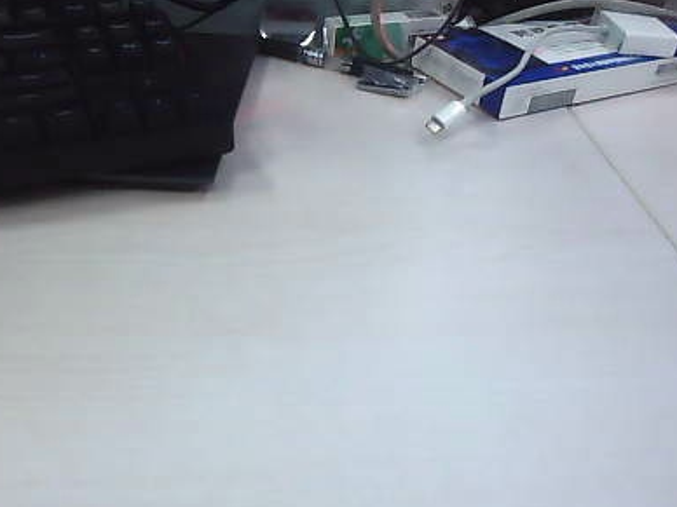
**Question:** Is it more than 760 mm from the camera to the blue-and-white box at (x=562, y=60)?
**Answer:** No

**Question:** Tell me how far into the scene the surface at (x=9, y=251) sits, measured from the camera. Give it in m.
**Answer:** Roughly 0.354 m

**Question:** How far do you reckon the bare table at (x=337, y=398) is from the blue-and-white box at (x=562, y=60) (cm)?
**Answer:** Roughly 34.9 cm

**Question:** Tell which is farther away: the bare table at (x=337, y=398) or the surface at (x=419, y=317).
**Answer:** The surface at (x=419, y=317)

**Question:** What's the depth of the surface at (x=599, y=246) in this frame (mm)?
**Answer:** Roughly 400 mm

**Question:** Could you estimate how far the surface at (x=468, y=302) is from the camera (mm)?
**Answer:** Roughly 353 mm

